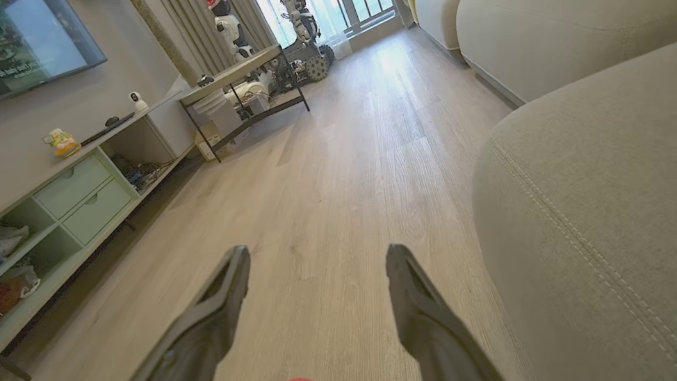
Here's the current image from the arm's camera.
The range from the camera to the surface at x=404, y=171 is 1179 millimetres.
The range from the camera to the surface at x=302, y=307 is 842 millimetres.
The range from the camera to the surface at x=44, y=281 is 1313 millimetres.
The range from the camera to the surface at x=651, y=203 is 255 millimetres.
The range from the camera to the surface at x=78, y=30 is 2237 millimetres.
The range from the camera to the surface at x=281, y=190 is 1499 millimetres.
